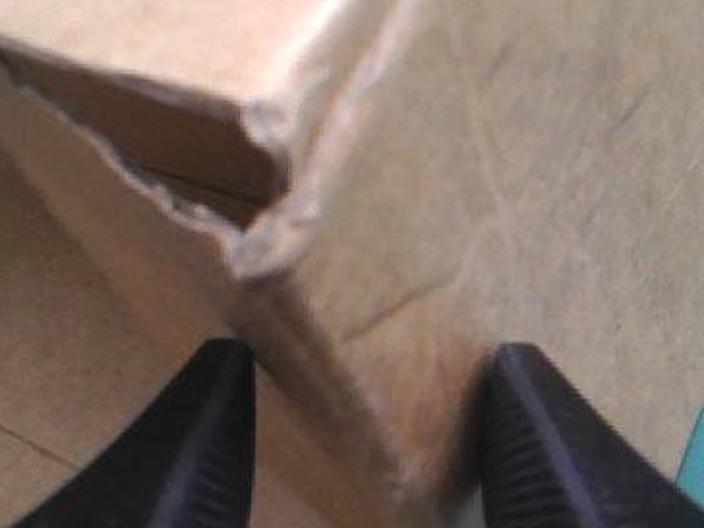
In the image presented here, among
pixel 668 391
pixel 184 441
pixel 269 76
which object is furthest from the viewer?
pixel 668 391

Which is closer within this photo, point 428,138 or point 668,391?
point 428,138

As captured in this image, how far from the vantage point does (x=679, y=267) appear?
0.17m

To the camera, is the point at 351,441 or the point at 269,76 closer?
the point at 269,76

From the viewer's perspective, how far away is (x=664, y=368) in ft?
0.62

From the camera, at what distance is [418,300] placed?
98 millimetres

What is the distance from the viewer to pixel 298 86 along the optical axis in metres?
0.07

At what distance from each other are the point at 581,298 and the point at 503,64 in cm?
5.2

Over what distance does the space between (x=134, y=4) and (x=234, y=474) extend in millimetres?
54

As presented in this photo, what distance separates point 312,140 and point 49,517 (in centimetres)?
3.8

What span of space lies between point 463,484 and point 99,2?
0.08 meters

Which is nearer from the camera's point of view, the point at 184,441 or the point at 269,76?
the point at 269,76

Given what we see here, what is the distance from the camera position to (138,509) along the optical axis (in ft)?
0.27

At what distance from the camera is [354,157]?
80 millimetres

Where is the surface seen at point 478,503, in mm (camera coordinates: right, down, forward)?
(17, 32, 133)

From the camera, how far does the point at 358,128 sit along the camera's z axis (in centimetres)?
7.9

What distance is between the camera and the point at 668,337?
0.18 metres

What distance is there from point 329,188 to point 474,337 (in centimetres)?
4.0

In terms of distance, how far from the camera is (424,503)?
0.12 meters

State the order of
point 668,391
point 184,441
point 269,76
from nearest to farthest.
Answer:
1. point 269,76
2. point 184,441
3. point 668,391

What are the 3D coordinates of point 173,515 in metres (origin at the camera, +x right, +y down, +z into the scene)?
(-0.015, 0.021, 0.083)

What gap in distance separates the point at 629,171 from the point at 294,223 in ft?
0.24

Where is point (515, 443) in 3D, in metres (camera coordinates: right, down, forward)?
(0.018, 0.019, 0.105)
